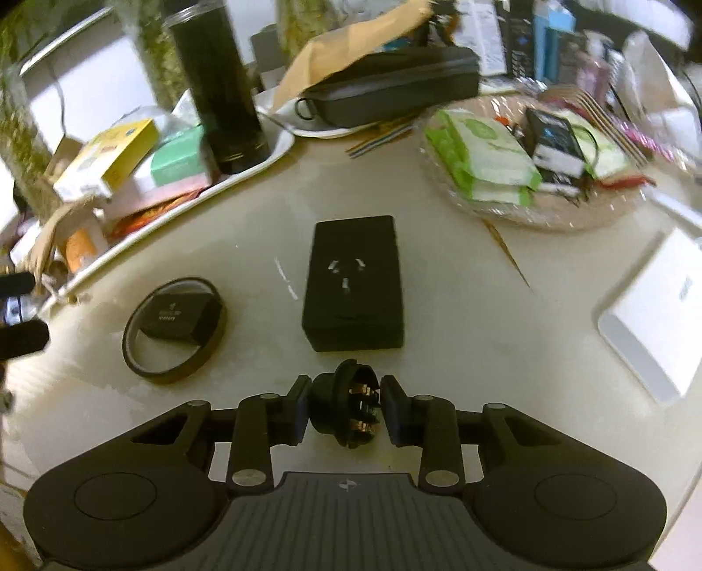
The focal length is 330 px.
- Tell me how far it is between the black rectangular power adapter near (355,283) and the spot at pixel (578,376). Give it in inches.
= 5.6
- At what distance from the camera does the small round black plug adapter near (344,408) appear? Give it in inches.
= 4.6
- I need to know which of the spot at pixel (578,376) and the spot at pixel (231,318) is farther from the camera.
= spot at pixel (231,318)
- Order the spot at pixel (330,378) and the black rectangular power adapter near (355,283) by distance to the camera: which is closest?
= spot at pixel (330,378)
- The small round black plug adapter near (344,408) to the spot at pixel (210,275), how far? Give it in inches.
= 7.1
